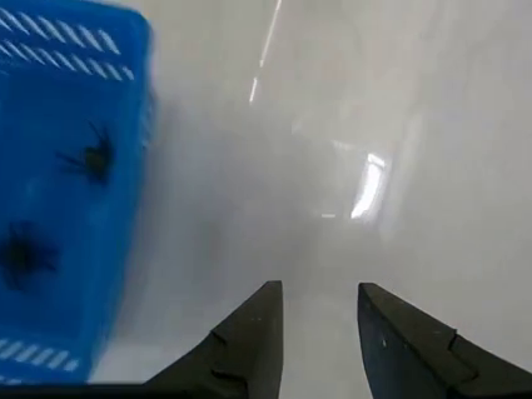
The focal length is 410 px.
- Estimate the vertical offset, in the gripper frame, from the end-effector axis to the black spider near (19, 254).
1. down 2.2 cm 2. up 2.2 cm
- 1
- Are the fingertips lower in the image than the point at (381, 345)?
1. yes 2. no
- 2
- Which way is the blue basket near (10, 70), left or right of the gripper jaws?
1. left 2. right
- 1
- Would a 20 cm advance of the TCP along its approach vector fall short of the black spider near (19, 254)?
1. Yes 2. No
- 2
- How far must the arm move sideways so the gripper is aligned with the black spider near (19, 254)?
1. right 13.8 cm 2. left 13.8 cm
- 2
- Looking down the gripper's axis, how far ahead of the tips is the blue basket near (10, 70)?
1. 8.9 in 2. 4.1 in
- 2
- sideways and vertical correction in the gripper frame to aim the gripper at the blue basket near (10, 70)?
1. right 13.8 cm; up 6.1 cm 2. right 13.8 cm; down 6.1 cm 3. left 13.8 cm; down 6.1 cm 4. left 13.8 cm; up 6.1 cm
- 4
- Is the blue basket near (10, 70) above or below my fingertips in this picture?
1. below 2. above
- 2
